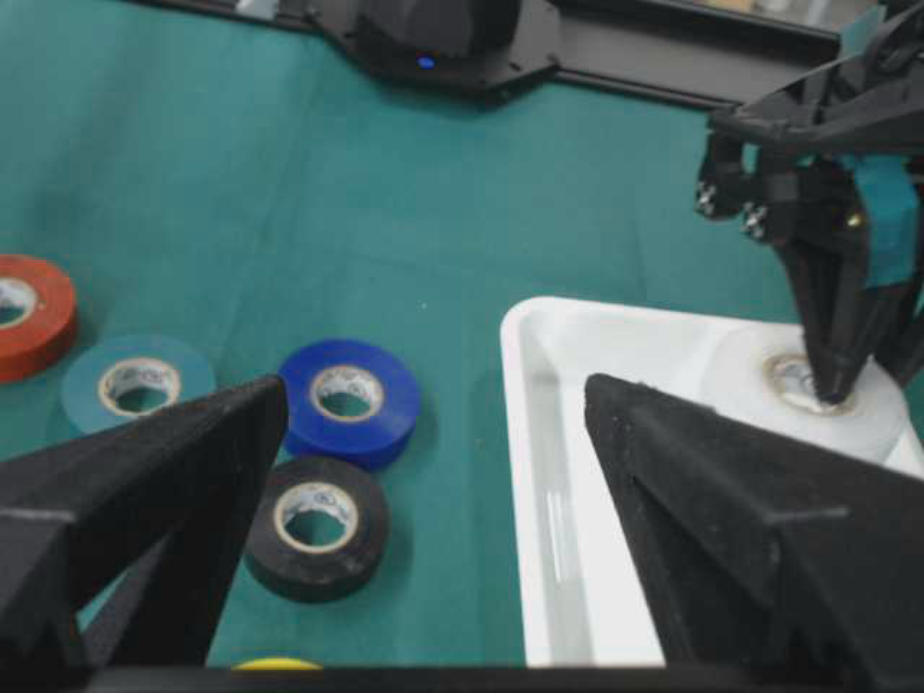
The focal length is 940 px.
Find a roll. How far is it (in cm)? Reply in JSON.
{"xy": [120, 367], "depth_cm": 44.8}
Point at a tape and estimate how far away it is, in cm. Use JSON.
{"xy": [322, 371], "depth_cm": 46.8}
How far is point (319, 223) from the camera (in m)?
0.567
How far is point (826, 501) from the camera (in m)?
0.092
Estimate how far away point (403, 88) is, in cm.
68.3
